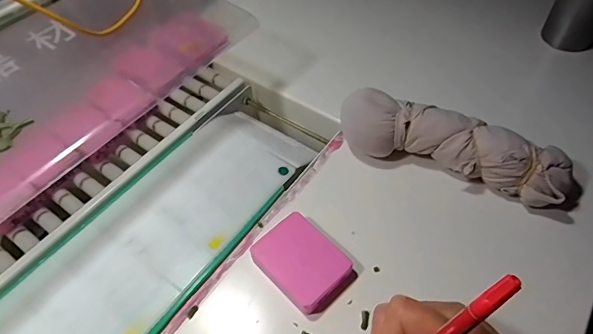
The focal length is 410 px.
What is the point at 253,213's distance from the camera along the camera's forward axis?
0.36 meters

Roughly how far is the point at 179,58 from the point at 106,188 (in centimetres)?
17.0

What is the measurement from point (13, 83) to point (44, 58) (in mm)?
33

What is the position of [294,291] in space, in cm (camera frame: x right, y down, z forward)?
(-0.1, 9.7, 31.3)

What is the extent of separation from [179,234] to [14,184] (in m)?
0.16

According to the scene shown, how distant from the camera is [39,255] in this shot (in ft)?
1.13

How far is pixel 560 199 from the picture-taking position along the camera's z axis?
33.6cm

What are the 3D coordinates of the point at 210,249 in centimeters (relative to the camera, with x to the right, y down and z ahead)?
(-7.3, 7.0, 34.2)

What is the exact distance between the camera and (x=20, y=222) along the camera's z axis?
1.199ft

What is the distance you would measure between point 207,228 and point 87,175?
14.1cm

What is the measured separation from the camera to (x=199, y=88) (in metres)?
0.47

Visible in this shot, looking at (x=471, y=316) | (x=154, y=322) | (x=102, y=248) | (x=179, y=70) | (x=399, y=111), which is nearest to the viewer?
(x=471, y=316)

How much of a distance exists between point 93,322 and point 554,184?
0.39 meters

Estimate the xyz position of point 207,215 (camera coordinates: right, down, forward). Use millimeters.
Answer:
(-79, 43, 360)

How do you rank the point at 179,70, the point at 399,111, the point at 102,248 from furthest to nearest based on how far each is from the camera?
the point at 179,70, the point at 399,111, the point at 102,248

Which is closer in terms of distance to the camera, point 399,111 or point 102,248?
point 102,248

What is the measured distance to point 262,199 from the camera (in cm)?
37.0

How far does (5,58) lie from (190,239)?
0.713ft

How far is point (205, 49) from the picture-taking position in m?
0.47

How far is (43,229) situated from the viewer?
0.36 metres

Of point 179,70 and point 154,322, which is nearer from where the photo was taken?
point 154,322

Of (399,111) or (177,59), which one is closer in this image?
(399,111)

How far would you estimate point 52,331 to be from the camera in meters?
0.30
